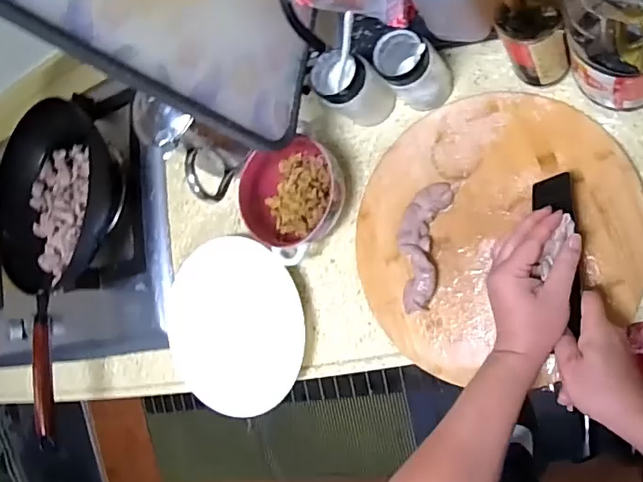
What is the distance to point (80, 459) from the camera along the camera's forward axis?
2.090 m

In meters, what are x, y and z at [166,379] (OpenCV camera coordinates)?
(-0.246, 0.203, 0.835)

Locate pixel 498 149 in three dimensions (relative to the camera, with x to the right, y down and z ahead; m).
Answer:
(0.194, -0.101, 0.607)

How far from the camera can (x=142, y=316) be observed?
33.39 inches

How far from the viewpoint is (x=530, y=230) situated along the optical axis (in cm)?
53.8

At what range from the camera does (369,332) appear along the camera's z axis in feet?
2.258

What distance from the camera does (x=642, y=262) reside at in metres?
0.527

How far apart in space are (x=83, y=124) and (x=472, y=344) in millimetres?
629

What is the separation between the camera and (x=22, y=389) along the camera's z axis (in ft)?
2.880

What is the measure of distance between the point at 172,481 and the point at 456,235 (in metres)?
1.671

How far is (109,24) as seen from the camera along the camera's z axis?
0.464 metres

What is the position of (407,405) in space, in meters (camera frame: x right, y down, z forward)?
(0.218, 0.450, 1.518)

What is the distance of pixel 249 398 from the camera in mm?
714

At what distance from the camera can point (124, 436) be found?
2.034 metres
